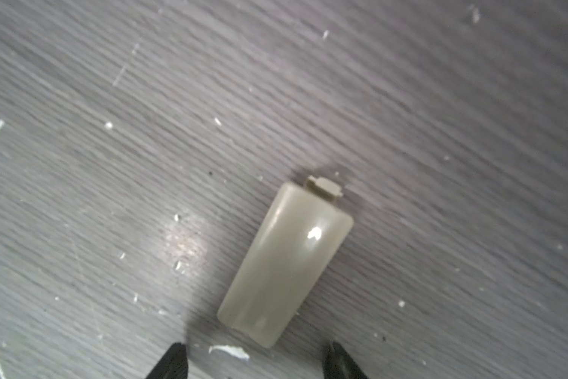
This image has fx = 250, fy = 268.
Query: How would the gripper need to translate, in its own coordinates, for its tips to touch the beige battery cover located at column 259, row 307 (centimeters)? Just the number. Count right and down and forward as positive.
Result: 0.2, -1.6, 0.6
